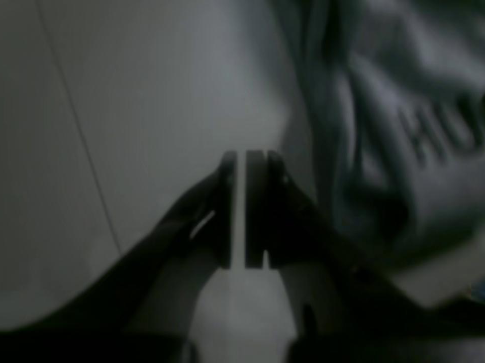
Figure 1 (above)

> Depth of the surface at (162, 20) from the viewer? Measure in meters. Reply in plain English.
About 0.169 m from the camera.
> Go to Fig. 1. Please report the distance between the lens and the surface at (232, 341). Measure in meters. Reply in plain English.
The surface at (232, 341) sits about 0.151 m away.
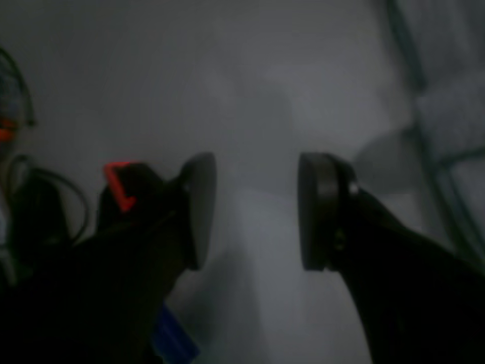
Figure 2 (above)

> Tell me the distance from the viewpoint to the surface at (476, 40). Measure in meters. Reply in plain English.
I'd estimate 0.116 m.
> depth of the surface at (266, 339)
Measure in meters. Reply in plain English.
It's 0.196 m away.
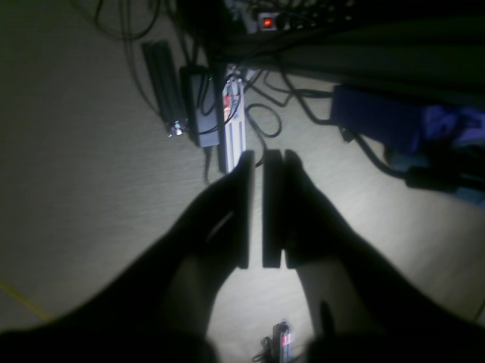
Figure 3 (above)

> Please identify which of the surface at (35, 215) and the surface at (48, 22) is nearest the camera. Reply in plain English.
The surface at (48, 22) sits closer.
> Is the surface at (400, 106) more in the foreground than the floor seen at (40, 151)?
Yes
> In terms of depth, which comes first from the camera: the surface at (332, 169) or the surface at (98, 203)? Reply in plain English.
the surface at (98, 203)
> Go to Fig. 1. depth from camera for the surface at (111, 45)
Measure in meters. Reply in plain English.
That's 0.163 m.
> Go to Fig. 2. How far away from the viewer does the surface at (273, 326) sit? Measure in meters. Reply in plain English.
That's 0.192 m.
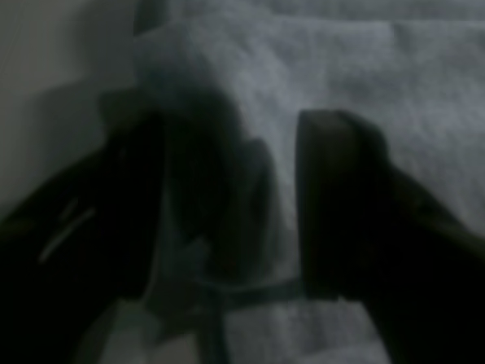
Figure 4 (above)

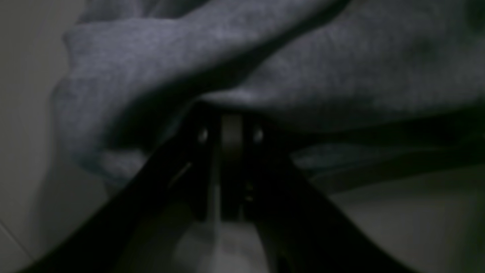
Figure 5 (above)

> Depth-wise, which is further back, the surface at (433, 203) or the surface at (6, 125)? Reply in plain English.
Farther: the surface at (433, 203)
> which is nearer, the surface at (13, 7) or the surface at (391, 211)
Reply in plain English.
It's the surface at (13, 7).
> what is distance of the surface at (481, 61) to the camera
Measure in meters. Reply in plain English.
About 0.111 m from the camera.
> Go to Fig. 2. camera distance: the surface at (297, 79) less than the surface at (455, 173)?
No
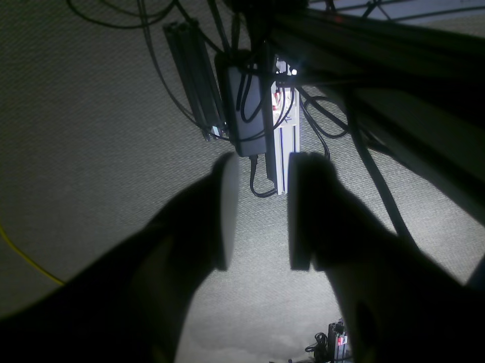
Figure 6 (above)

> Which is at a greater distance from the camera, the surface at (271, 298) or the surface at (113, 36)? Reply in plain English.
That would be the surface at (271, 298).
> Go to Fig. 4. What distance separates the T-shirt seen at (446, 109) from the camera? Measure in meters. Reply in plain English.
Estimated at 0.146 m.
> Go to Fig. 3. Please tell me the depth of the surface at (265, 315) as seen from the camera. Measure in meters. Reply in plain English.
It's about 1.236 m away.
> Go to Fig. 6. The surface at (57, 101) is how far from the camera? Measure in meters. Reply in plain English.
I'd say 0.615 m.
